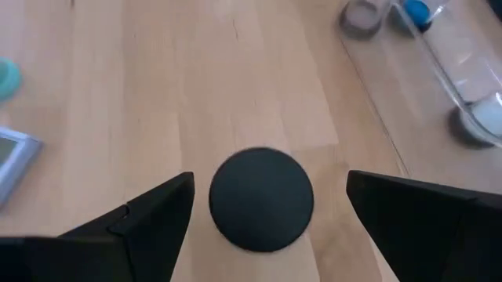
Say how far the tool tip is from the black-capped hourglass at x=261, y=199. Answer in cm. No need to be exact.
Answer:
1
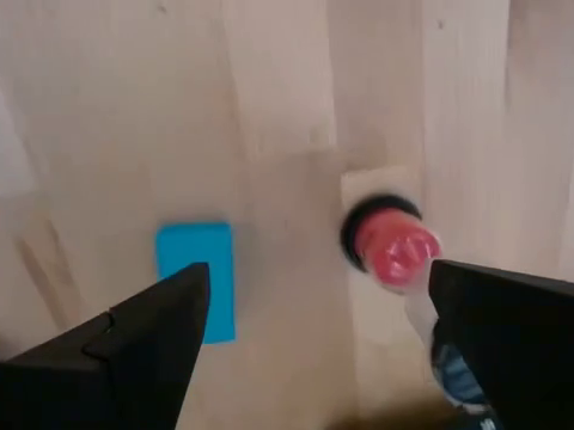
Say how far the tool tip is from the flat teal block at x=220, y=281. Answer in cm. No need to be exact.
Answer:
9
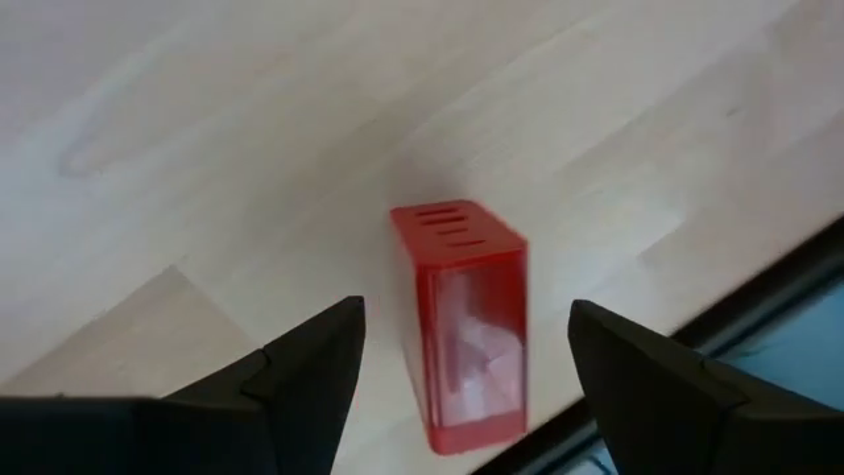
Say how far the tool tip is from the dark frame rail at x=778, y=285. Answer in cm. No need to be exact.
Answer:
15
